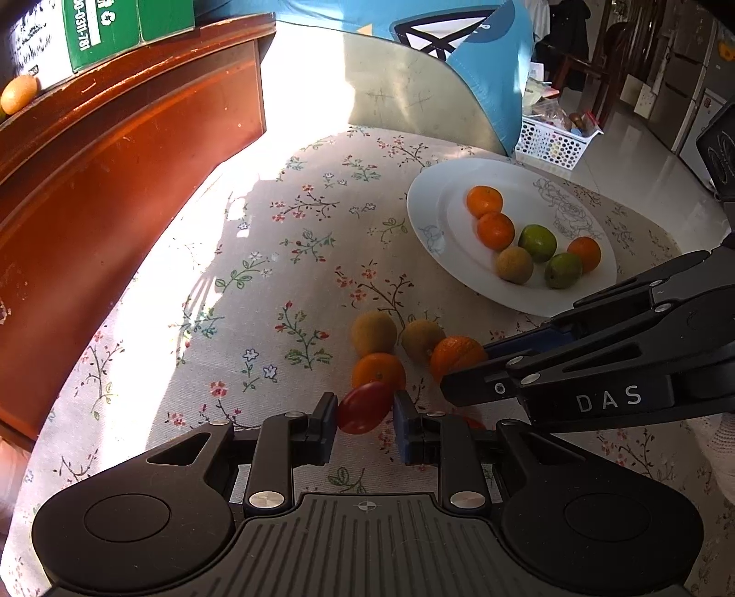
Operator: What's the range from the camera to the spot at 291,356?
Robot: approximately 20.5 cm
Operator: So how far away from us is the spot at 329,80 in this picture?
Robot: approximately 33.9 cm
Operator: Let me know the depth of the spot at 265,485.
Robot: approximately 6.3 cm
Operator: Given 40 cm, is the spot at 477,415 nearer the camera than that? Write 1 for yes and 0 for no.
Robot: 1
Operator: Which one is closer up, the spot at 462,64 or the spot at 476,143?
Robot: the spot at 462,64
